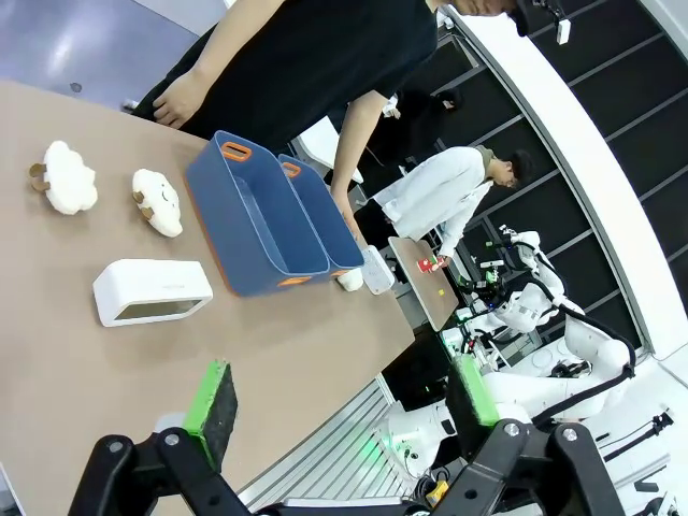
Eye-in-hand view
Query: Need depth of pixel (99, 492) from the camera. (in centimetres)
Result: 6.8 cm.
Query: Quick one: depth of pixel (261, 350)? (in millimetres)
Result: 576 mm.
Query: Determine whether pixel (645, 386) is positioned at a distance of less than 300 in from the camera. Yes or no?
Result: Yes.
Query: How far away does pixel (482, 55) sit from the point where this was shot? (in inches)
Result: 156.1 in.
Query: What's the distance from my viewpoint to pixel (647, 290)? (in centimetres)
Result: 317.2 cm.
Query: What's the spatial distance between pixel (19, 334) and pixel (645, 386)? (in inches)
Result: 157.6 in.
